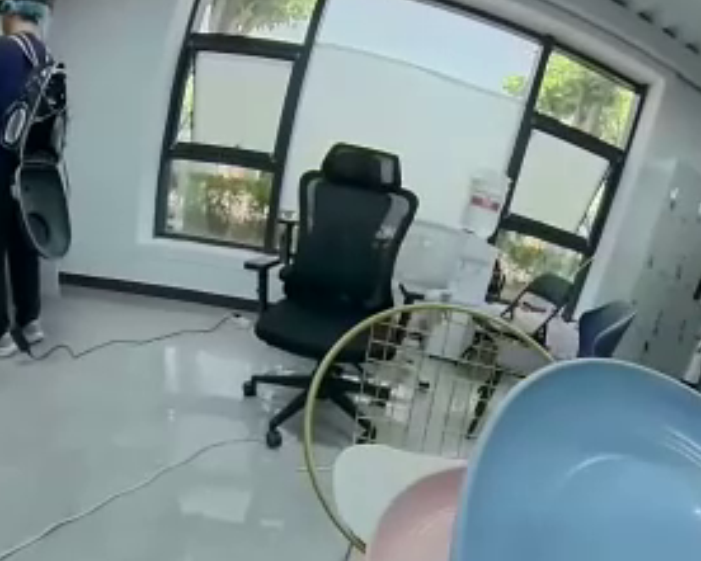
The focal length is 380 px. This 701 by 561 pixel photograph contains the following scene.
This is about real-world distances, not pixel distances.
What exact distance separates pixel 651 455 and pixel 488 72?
126.88 inches

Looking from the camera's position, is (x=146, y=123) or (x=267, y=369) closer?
(x=267, y=369)

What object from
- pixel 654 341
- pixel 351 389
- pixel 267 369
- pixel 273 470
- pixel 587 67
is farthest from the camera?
pixel 587 67

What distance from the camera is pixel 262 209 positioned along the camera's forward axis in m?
3.030

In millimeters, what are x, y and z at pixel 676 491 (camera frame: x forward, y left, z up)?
(109, -139, -86)

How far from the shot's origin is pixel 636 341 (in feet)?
7.422

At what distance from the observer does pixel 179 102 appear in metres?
2.926

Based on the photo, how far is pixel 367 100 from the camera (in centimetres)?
285.6

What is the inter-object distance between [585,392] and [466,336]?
7.871 feet

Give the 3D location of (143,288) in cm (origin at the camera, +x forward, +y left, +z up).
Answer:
(287.9, 153.8, -0.2)

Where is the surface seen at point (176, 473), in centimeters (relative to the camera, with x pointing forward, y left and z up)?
(114.9, 59.8, -58.8)

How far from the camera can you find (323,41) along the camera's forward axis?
281.4 centimetres

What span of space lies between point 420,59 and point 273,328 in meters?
2.421

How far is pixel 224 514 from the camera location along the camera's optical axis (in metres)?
1.007

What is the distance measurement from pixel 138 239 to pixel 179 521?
2.362 metres

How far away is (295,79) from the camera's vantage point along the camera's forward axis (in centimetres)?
283.8

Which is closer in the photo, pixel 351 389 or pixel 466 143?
pixel 351 389

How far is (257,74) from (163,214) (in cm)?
123.3

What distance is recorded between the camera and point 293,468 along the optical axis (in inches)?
49.08

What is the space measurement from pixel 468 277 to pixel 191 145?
2262 millimetres

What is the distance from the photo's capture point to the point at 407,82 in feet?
9.235

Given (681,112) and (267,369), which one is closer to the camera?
(267,369)

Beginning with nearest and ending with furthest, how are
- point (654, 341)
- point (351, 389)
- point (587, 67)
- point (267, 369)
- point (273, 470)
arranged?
point (273, 470) < point (351, 389) < point (267, 369) < point (654, 341) < point (587, 67)
